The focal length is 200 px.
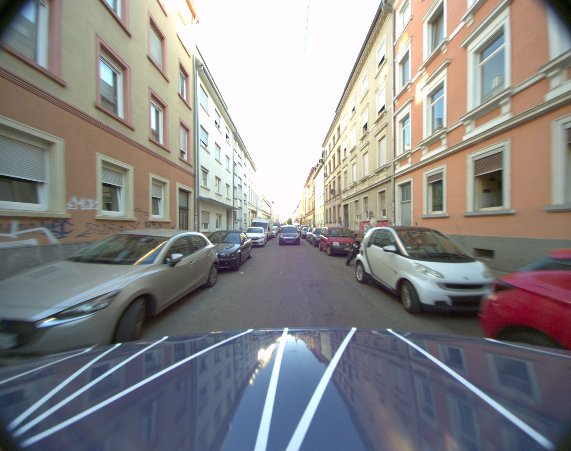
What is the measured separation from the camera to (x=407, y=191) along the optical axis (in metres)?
11.1

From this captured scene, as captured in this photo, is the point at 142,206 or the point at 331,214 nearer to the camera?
the point at 142,206

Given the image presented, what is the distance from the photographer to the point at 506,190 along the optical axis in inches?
223

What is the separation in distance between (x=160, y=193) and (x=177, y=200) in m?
1.14

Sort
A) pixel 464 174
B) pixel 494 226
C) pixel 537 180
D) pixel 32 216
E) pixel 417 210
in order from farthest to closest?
pixel 417 210
pixel 464 174
pixel 494 226
pixel 537 180
pixel 32 216

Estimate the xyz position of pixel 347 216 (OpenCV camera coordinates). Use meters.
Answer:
(6.45, -1.24, 21.38)

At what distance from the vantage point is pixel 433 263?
3.63 m

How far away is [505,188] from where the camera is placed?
18.7ft

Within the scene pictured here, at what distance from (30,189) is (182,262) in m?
5.23

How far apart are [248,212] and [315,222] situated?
18559 millimetres

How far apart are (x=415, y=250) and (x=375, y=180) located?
10205 mm

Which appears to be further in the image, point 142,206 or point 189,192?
point 189,192

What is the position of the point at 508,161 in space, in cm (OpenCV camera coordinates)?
(621, -185, 561)

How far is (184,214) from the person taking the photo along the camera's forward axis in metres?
11.4

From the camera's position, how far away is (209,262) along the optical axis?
4.97 meters

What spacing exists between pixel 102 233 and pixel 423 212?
40.3 ft

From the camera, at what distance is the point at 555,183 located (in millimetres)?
4631

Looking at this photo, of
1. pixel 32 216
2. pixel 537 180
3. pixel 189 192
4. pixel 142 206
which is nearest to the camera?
pixel 32 216

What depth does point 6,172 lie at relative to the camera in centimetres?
418

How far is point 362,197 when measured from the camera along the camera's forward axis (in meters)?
16.4

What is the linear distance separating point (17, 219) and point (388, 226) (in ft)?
47.3

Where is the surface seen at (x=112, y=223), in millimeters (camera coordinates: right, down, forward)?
(-5562, -148, 6390)
